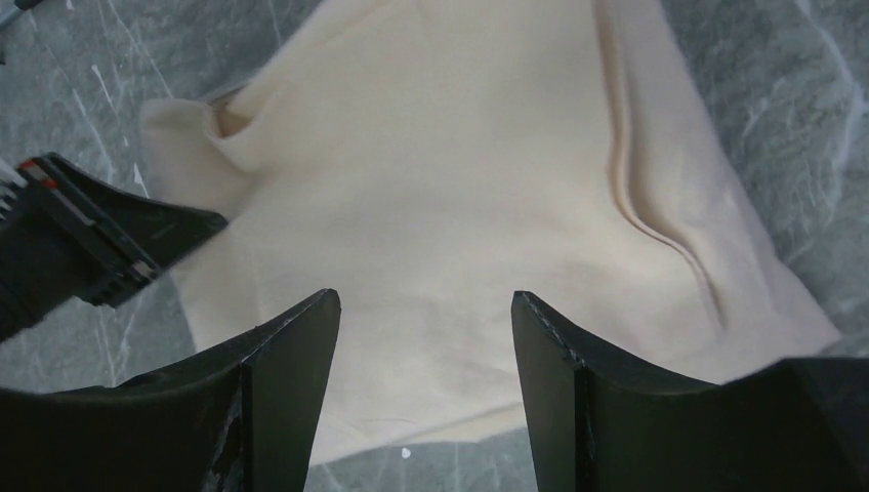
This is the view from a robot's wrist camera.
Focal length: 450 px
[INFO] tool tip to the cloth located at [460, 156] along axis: 6.8 in.
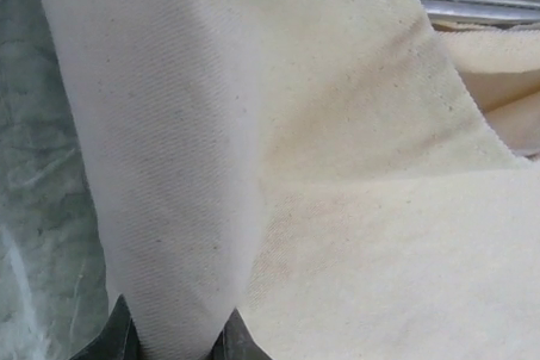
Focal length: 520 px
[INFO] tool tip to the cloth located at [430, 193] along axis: 2.6 in.
